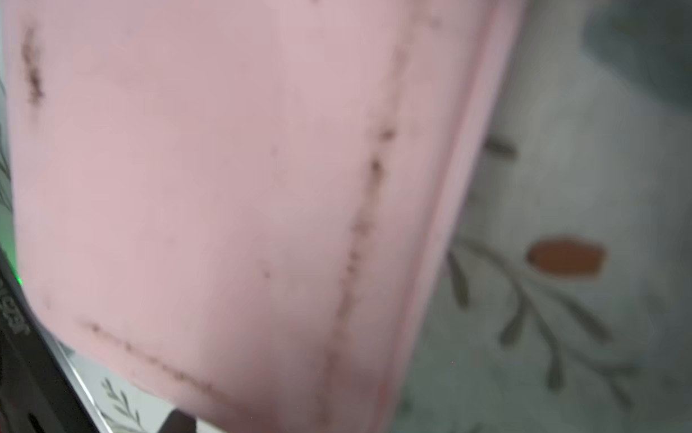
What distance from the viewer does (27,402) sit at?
0.118 metres

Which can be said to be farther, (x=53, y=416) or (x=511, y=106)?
(x=53, y=416)

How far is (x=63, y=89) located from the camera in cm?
6.1

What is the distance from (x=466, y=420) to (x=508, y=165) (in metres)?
0.051

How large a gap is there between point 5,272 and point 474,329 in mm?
153

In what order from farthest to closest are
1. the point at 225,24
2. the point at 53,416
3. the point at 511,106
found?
the point at 53,416, the point at 511,106, the point at 225,24

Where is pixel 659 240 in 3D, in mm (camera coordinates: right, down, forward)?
(48, 4, 74)

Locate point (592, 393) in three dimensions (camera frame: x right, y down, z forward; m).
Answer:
(0.043, 0.030, 0.082)

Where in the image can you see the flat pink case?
(227, 145)

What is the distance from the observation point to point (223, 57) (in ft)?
0.177

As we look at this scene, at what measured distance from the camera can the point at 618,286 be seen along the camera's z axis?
7.7cm

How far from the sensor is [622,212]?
7.4 centimetres

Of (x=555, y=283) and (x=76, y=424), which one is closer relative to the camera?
(x=555, y=283)

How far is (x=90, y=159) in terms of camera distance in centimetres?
6.4

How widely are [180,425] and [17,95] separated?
2.99 inches

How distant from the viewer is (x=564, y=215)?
0.249 ft

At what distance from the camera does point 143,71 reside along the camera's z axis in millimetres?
57

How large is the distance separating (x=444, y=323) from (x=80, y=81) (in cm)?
8.4
